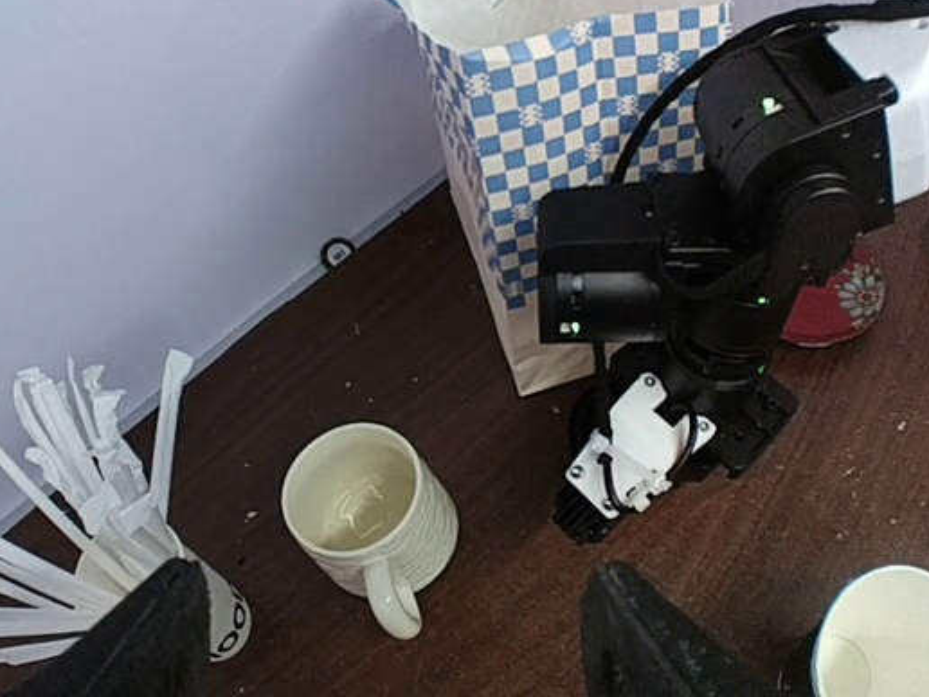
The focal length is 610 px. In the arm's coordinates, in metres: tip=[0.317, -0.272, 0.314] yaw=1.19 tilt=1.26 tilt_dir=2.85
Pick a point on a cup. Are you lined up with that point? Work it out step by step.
Cup: at (368, 512)
Where the gripper would land if lowered vertically: below the picture
Offset right in the picture ≈ -0.105 m
Offset up in the picture ≈ 0.159 m
Picture right, in the arm's axes = (cos(yaw), sin(yaw)) = (cos(1.19), sin(1.19)) = (0.372, 0.928)
Picture up, in the arm's axes = (-sin(yaw), cos(yaw)) = (-0.928, 0.372)
Move = offset right × picture right + offset up × picture up = -0.105 × (0.372, 0.928) + 0.159 × (-0.928, 0.372) = (-0.187, -0.038) m
Goal = tip + move = (0.317, -0.272) + (-0.187, -0.038) = (0.130, -0.310) m
Distance to move = √((-0.187)² + (-0.038)²) = 0.191 m
Lined up (within 0.02 m)? 0.191 ≥ 0.02, so no
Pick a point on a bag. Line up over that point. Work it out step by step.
Bag: at (551, 35)
Where the gripper would land if lowered vertically: below the picture
Offset right in the picture ≈ 0.073 m
Offset up in the picture ≈ 0.248 m
Picture right, in the arm's axes = (cos(yaw), sin(yaw)) = (cos(1.19), sin(1.19)) = (0.372, 0.928)
Picture up, in the arm's axes = (-sin(yaw), cos(yaw)) = (-0.928, 0.372)
Move = offset right × picture right + offset up × picture up = 0.073 × (0.372, 0.928) + 0.248 × (-0.928, 0.372) = (-0.203, 0.160) m
Goal = tip + move = (0.317, -0.272) + (-0.203, 0.160) = (0.114, -0.112) m
Distance to move = √((-0.203)² + 0.160²) = 0.258 m
Lined up already (within 0.02 m)? 0.258 ≥ 0.02, so no
